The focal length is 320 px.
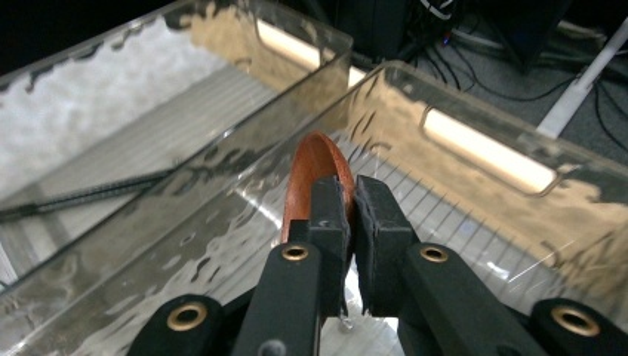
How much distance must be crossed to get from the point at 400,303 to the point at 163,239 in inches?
5.87

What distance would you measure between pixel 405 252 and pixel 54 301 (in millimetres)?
169

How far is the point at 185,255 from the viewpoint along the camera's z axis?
202mm

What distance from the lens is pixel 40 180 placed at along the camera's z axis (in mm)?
260

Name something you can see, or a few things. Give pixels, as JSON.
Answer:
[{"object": "brown wooden spoon", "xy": [311, 168]}]

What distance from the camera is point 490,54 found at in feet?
4.528

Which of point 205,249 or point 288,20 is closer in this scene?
point 205,249

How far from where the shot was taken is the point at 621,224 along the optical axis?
6.50 inches

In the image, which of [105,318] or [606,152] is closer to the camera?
[105,318]

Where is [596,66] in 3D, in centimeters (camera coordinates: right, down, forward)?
(107.0, -42.3, 121.2)

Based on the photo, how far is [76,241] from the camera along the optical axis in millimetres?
145

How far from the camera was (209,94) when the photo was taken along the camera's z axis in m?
0.306

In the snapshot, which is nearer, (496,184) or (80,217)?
(496,184)

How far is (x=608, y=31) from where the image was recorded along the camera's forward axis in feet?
4.406

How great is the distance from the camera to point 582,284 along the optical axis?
18.3 centimetres

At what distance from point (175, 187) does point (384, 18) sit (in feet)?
4.119

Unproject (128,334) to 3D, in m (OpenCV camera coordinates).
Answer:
(-0.111, 0.093, 0.191)

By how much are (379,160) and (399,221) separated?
185 millimetres
